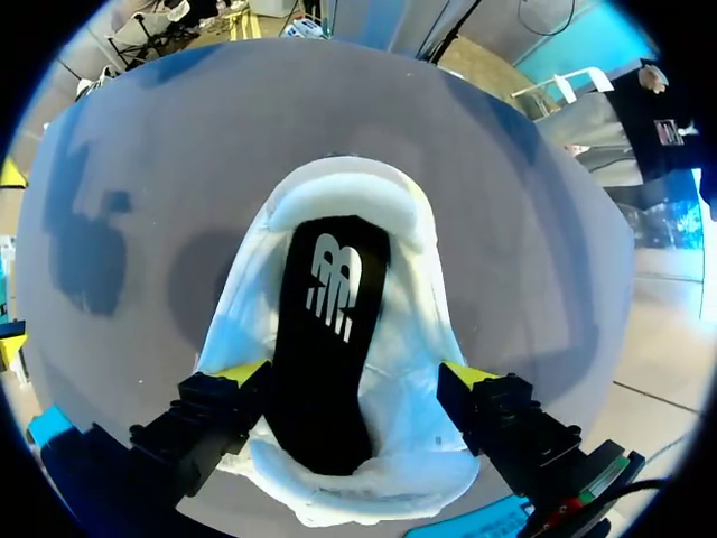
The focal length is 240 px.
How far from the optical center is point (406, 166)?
18.1 cm

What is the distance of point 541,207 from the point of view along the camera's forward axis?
20.8cm

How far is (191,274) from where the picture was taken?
0.157 meters

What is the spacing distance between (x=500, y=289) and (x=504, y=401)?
6.75 inches

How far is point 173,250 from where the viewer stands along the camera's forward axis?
154 millimetres

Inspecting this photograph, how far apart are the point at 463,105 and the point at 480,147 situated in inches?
2.13

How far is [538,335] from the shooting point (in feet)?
0.696

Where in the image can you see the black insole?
(329, 335)

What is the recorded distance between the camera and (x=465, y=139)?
190 millimetres

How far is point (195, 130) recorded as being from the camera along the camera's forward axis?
5.93 inches

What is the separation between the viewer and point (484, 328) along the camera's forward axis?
19.8cm

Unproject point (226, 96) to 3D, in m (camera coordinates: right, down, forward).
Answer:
(-0.124, -0.170, 0.153)

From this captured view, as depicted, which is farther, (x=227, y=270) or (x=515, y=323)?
(x=515, y=323)

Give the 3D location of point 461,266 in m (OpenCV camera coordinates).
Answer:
(0.090, -0.007, 0.191)

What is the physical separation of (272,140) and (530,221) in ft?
0.880

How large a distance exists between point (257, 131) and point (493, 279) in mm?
250

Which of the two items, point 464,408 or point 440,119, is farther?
point 440,119
